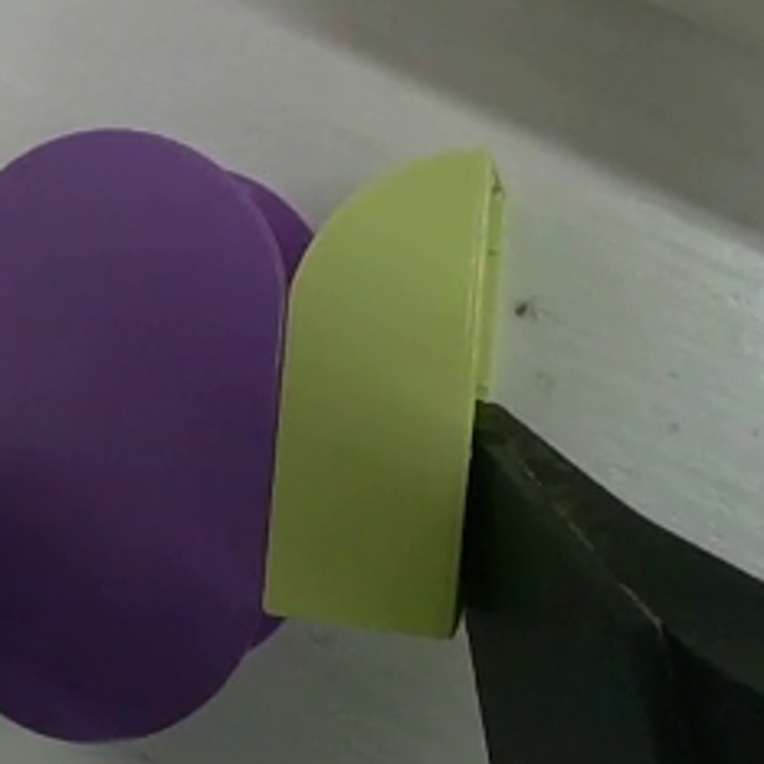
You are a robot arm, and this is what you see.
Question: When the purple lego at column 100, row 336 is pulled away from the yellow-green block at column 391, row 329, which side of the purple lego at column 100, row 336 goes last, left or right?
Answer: right

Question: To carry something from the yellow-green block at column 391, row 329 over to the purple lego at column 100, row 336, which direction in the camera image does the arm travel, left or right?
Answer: left

